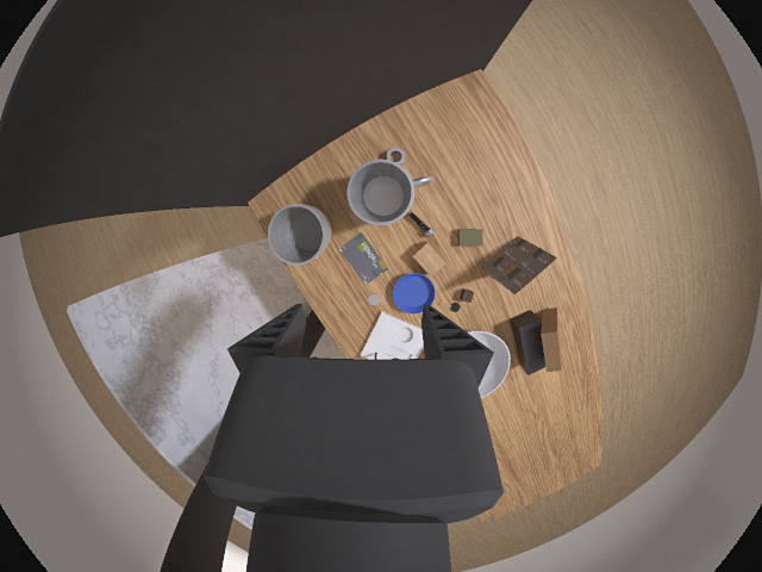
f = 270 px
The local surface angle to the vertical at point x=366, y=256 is 90°.
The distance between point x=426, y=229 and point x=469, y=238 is 3.2 in.
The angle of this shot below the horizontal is 74°.
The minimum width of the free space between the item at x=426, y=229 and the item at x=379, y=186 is 0.5 in.
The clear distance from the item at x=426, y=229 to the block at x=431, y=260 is 0.3 in.
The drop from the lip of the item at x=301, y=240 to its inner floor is 3.1 in.
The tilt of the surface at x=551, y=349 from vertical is 59°.
